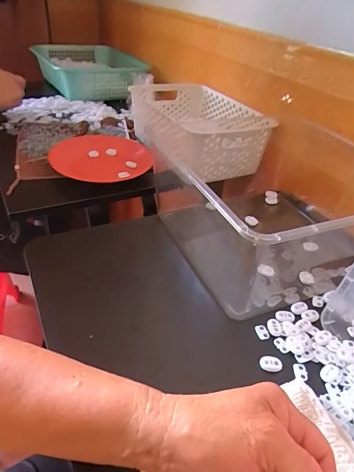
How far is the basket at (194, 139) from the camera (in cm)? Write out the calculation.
Opposite edges: (128, 87), (263, 154)
Real size ≈ 33.7 cm
Size in the image = √((263 - 128)² + (154 - 87)²) = 151 px
Focal length ≈ 340 px
Depth = focal length · real size / size in the image = 340 · 33.7 / 151 = 75.9 cm
